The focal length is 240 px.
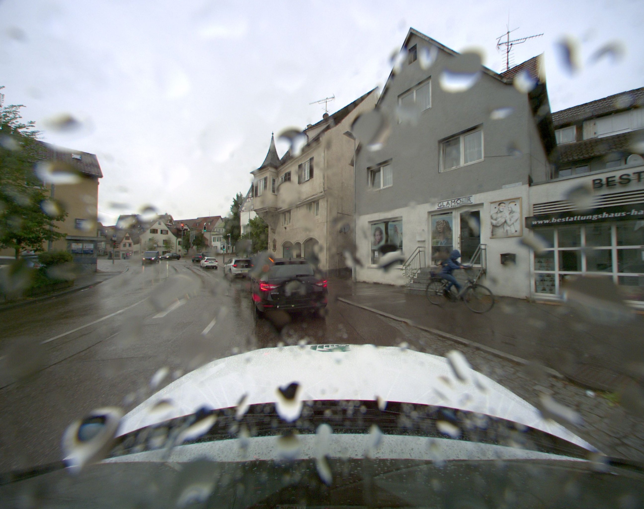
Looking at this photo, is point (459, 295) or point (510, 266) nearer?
point (459, 295)

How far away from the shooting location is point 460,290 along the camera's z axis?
6388 millimetres

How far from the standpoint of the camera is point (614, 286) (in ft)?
20.1

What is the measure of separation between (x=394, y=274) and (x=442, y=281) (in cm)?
477

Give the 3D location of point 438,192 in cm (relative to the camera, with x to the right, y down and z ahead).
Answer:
(466, -249, 999)

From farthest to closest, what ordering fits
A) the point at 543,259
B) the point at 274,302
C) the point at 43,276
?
the point at 43,276 → the point at 543,259 → the point at 274,302

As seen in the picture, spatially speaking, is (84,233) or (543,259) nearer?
(543,259)

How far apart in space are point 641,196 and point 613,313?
3172mm

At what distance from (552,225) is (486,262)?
2.09m

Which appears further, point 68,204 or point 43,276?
point 68,204

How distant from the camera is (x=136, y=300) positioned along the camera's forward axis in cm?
927

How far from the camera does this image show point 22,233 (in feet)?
28.3

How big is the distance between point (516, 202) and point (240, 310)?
904 centimetres

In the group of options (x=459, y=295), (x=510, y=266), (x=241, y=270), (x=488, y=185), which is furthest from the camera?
(x=241, y=270)

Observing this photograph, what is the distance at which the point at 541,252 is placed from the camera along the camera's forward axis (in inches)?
306

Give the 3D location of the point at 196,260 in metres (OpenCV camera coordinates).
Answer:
(-22.78, 1.19, 42.07)

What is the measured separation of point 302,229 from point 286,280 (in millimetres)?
13357

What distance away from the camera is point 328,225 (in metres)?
15.8

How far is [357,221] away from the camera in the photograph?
1346 centimetres

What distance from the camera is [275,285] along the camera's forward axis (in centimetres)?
520

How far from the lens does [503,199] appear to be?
821 centimetres

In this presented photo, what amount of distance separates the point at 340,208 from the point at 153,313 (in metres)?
12.1

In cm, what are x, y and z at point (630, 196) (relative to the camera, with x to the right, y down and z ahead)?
(790, -145, 625)
